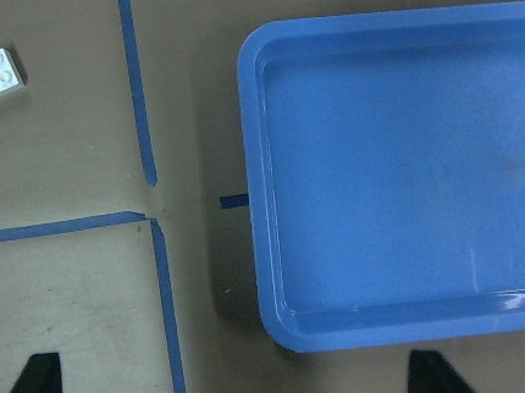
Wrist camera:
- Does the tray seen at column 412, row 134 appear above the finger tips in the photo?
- Yes.
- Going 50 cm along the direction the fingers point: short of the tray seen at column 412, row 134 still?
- No
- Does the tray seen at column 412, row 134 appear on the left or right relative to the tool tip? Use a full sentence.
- Compared with the jaws, the tray seen at column 412, row 134 is off to the right.
